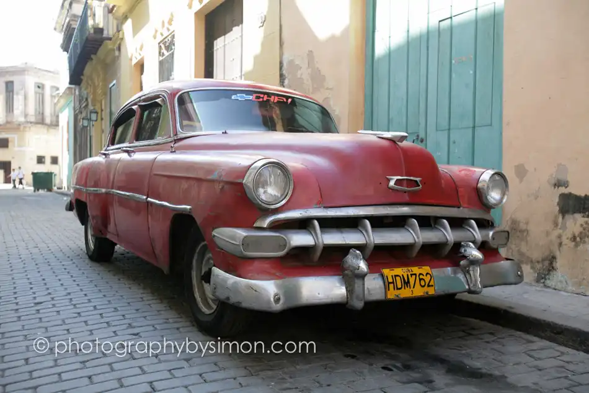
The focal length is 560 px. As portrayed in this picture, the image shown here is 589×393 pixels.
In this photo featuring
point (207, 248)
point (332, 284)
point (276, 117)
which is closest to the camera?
point (332, 284)

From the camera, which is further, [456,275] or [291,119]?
[291,119]

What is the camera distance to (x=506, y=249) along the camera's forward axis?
497 cm

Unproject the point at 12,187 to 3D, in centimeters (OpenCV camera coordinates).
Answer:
(-1888, -58, 3716)

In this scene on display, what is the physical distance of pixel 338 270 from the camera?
2.80 meters

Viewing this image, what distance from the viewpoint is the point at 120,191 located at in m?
4.52

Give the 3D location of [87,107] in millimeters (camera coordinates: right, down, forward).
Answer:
(-9407, -4033, 25281)

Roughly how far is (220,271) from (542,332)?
208cm

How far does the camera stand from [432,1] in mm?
6020

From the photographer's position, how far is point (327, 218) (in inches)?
112

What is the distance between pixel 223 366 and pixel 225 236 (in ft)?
2.18

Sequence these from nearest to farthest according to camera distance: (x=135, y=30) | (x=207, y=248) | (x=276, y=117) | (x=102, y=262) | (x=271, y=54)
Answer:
1. (x=207, y=248)
2. (x=276, y=117)
3. (x=102, y=262)
4. (x=271, y=54)
5. (x=135, y=30)

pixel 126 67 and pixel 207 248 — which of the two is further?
pixel 126 67

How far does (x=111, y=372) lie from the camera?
8.98 ft

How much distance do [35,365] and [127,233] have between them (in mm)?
1688

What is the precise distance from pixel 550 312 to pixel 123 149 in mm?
3480

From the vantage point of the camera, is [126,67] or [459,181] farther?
[126,67]

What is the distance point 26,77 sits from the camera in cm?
4719

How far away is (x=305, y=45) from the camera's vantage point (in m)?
8.05

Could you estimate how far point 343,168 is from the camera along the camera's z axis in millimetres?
2963

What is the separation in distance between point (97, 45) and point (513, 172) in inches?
770

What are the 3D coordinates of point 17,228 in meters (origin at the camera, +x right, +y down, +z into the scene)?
(-4.74, 0.54, 9.52)

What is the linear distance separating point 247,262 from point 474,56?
3.74 meters
